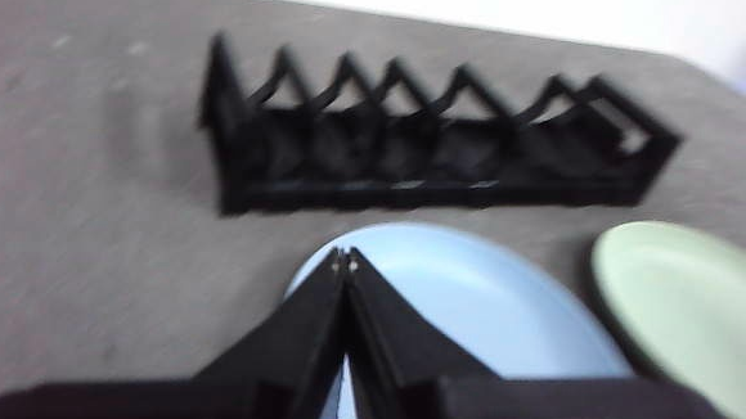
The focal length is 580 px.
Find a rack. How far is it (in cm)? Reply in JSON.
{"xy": [431, 148], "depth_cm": 43.8}
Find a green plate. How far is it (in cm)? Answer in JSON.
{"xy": [675, 305], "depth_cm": 43.7}
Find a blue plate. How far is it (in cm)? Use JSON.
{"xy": [476, 305], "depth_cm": 38.0}
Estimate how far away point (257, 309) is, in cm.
33.2
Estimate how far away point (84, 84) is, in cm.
47.5
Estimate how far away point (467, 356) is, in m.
0.085
